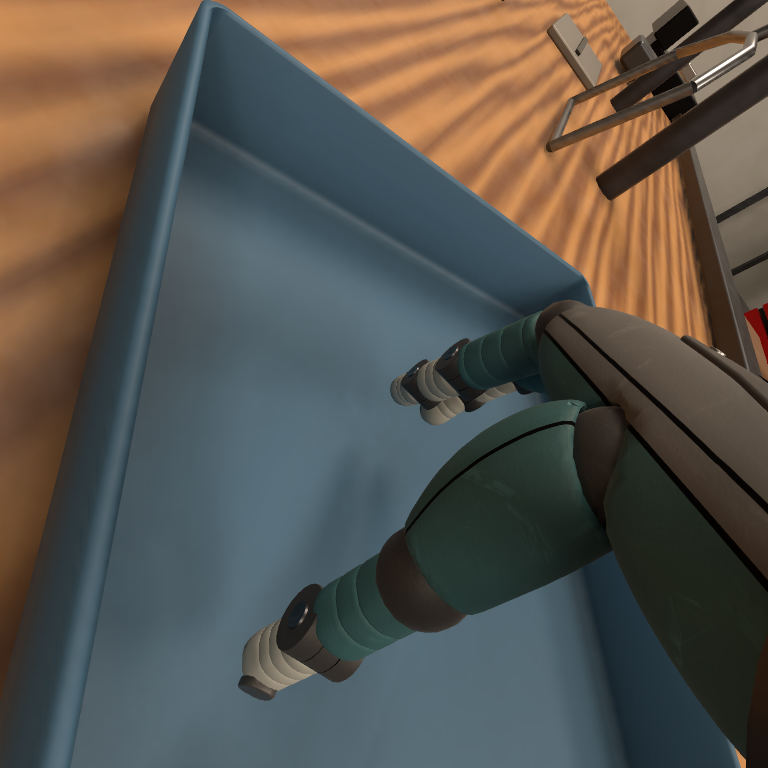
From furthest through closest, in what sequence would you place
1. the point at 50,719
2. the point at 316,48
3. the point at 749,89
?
the point at 749,89
the point at 316,48
the point at 50,719

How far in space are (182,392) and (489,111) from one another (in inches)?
17.24

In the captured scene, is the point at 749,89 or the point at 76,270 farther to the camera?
the point at 749,89

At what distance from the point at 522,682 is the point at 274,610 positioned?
0.378ft

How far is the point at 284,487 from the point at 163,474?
0.128 feet

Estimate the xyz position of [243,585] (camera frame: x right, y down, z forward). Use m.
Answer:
(-0.040, 0.057, 0.148)

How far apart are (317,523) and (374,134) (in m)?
0.158

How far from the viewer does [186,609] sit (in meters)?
0.136

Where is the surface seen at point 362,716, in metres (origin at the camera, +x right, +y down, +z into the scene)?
(-0.006, 0.100, 0.156)

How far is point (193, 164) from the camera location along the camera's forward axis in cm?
20.1

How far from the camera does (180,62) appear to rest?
166 mm

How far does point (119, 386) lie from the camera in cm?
10.1

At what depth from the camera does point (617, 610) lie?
24.4 cm

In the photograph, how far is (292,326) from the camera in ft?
0.661

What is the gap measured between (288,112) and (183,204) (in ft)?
0.189

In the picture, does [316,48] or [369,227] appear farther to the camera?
[316,48]

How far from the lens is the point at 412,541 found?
8.8 cm

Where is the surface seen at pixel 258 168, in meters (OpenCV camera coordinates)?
(-0.054, -0.093, 0.225)

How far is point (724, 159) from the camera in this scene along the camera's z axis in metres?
4.257

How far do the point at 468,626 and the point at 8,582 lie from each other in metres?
0.151

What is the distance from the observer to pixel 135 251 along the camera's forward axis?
5.15 inches

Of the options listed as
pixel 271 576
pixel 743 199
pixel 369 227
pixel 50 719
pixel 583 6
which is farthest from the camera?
pixel 743 199

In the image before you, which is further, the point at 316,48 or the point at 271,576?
the point at 316,48
